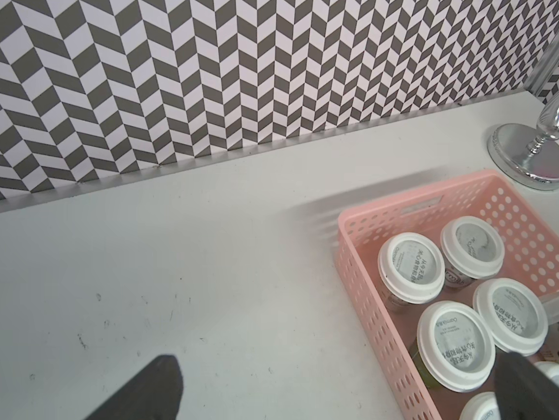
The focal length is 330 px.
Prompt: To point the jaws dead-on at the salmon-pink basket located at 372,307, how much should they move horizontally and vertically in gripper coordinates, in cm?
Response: Right by 5.1 cm; down by 17.1 cm.

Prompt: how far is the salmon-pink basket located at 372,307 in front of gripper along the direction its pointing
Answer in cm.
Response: About 17.5 cm.

